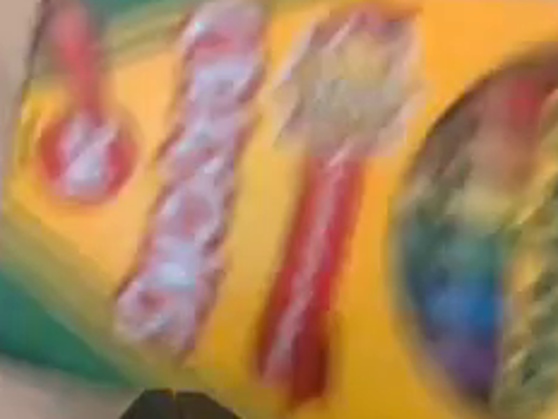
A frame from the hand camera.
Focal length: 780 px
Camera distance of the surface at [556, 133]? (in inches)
4.4 inches

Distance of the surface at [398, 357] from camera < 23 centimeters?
yep

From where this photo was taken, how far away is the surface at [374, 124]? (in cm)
11.2 centimeters

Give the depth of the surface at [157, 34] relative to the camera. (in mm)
117 millimeters

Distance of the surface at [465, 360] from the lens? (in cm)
10.6 centimeters

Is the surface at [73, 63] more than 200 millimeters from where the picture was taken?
nope

